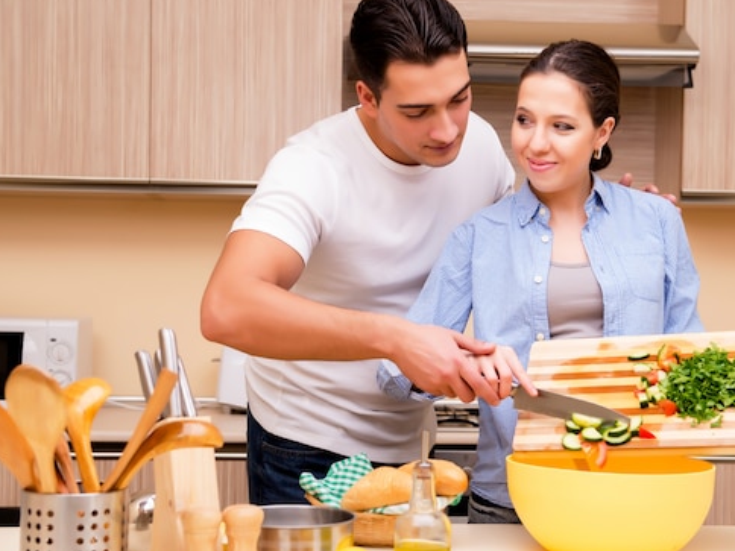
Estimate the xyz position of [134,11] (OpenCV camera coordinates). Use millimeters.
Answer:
(-614, -696, 3156)

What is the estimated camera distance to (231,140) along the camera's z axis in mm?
3176

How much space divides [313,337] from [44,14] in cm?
179

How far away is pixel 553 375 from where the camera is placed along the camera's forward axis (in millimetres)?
1625

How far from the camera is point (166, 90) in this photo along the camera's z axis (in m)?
3.17

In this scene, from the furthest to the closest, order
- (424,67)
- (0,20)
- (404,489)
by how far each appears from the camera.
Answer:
1. (0,20)
2. (424,67)
3. (404,489)

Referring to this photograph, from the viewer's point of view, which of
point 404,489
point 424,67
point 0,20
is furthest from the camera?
point 0,20

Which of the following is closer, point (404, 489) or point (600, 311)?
point (404, 489)

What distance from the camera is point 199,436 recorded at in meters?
1.26

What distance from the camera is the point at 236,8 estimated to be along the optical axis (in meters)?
3.16

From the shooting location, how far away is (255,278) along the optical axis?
5.80 ft

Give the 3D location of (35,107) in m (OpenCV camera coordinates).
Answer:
(-0.87, -0.44, 3.16)

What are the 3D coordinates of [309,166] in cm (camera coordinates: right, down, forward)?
(-10, -19, 203)

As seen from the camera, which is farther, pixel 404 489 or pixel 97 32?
pixel 97 32

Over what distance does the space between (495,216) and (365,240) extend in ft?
0.75

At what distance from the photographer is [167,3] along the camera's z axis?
3155 mm

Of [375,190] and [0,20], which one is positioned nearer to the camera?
[375,190]

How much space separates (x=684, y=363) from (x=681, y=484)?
0.19 m

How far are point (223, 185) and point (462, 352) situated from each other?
1.71 m

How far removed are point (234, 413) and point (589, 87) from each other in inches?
65.4

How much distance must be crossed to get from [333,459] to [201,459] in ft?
2.37

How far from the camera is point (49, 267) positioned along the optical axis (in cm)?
352

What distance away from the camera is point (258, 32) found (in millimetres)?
3163
